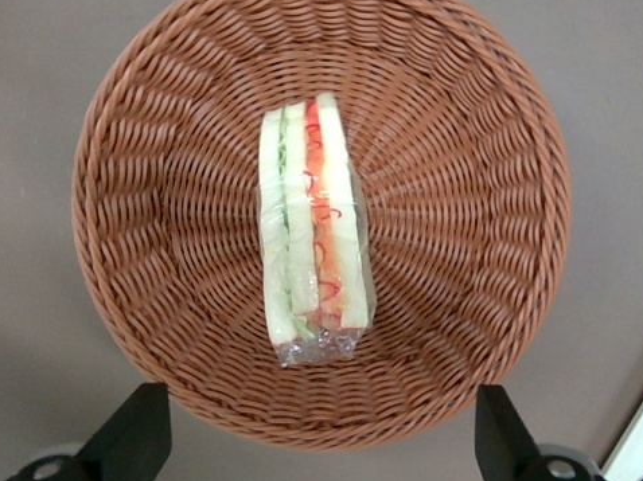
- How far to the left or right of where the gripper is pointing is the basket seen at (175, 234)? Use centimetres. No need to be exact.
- 11 centimetres to the left, approximately.
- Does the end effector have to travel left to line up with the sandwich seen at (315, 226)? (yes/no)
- Yes.
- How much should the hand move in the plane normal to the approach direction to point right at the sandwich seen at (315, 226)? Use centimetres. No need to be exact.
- Go 1 centimetre to the left and 4 centimetres up.
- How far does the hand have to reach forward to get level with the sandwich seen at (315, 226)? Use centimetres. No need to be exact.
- I'd say 10 centimetres.
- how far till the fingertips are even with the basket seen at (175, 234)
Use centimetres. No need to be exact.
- 19 centimetres along the approach axis.
